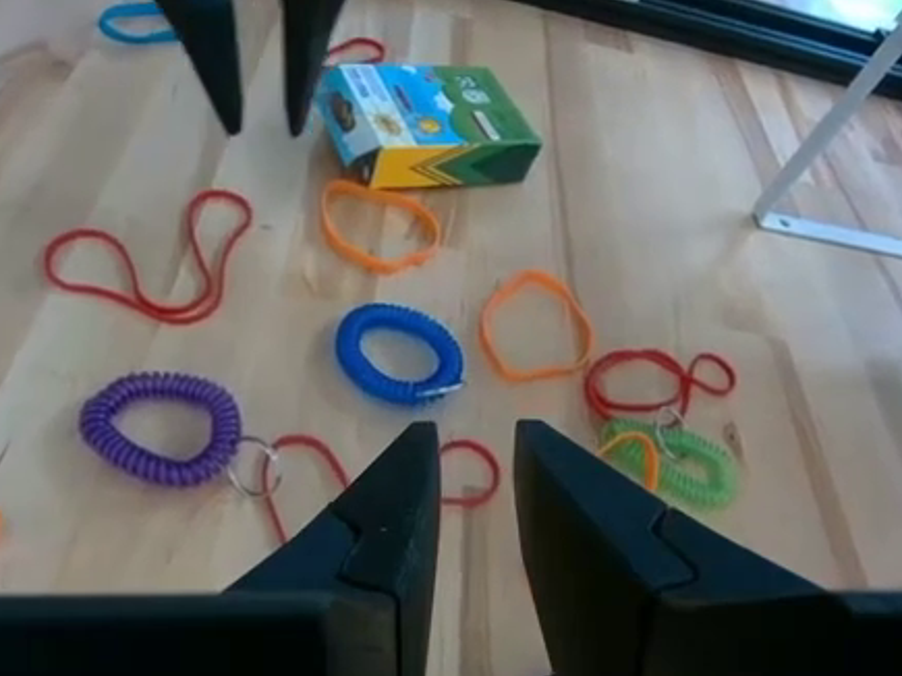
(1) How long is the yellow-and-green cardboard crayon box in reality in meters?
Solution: 0.108
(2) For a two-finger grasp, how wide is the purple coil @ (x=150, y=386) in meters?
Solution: 0.056
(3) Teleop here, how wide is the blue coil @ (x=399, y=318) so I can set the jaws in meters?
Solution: 0.052
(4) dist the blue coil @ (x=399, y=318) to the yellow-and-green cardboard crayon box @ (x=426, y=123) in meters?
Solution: 0.114
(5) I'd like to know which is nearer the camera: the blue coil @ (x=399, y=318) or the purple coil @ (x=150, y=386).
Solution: purple coil
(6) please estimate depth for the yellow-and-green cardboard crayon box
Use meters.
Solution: 0.348
